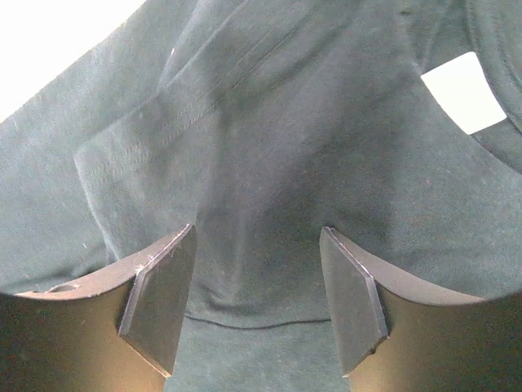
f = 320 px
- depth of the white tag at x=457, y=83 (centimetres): 13
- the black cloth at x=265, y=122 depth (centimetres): 15
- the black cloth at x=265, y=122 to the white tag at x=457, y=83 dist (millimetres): 84
